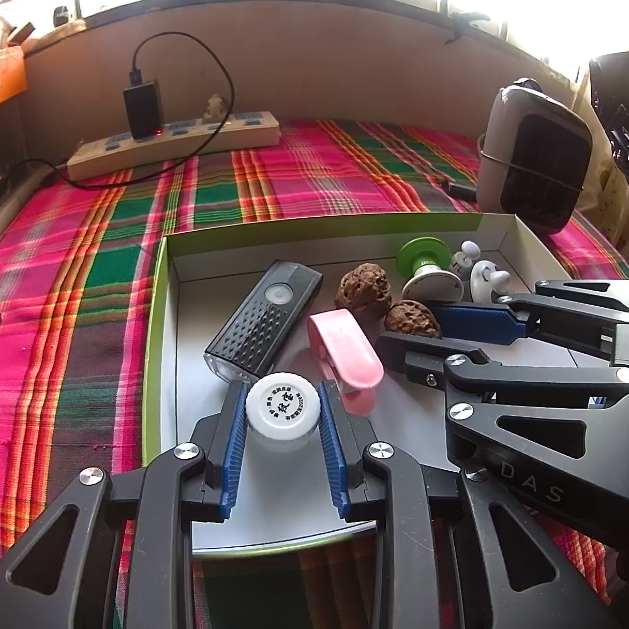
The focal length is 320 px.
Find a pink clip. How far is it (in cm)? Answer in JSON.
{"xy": [347, 350], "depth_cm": 12.3}
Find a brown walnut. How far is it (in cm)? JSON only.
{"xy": [412, 319], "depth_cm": 13.4}
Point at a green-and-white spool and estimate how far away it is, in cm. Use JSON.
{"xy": [425, 267], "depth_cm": 15.4}
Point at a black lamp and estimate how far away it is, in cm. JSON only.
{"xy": [267, 319], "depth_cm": 13.3}
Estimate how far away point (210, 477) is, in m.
0.072
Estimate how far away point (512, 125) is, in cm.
17.2
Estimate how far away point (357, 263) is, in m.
0.188
